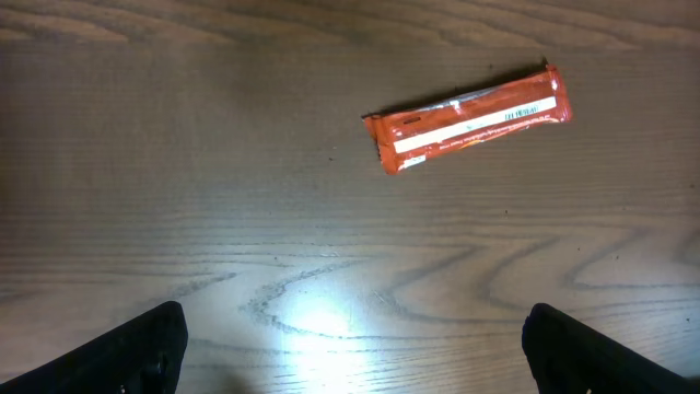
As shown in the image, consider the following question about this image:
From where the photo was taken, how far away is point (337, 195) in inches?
11.80

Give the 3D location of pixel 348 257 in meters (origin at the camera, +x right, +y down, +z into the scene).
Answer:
(-0.003, 0.052, 0.308)

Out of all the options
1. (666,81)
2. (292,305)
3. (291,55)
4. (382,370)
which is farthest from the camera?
(666,81)

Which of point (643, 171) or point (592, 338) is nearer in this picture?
point (592, 338)

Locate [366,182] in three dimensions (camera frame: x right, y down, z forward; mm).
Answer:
(13, -13, 304)

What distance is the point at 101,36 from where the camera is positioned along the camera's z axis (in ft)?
0.82

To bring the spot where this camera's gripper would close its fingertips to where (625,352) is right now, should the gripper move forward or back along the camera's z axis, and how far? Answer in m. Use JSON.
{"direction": "back", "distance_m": 0.029}

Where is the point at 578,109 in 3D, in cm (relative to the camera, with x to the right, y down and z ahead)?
(21.9, -8.5, 34.1)

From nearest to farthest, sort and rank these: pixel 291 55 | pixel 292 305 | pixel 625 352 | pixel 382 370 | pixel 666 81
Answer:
pixel 625 352 → pixel 291 55 → pixel 292 305 → pixel 382 370 → pixel 666 81

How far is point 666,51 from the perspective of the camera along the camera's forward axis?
356mm

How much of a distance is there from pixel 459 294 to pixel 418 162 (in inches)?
5.21

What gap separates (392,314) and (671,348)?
0.34 metres

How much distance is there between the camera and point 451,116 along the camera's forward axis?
30.5 centimetres

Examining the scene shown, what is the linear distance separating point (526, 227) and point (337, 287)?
0.19 m

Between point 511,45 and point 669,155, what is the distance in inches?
8.64

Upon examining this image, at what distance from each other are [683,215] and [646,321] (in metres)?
0.12

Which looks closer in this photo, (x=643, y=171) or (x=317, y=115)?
(x=317, y=115)

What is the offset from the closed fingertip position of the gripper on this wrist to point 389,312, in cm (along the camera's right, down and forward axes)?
(3.5, 7.0, 22.7)

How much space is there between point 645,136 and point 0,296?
0.58m

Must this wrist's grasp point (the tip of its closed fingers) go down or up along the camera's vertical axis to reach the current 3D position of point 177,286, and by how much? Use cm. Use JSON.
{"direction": "down", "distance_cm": 3.6}

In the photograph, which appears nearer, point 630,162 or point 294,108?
point 294,108

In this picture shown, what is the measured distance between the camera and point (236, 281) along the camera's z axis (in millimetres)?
290

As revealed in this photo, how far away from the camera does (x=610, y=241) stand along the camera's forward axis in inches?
14.42

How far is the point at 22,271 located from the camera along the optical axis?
0.26 metres

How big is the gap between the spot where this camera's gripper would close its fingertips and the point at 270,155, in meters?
0.21

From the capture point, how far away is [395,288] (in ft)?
1.05

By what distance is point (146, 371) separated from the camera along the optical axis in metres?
0.08
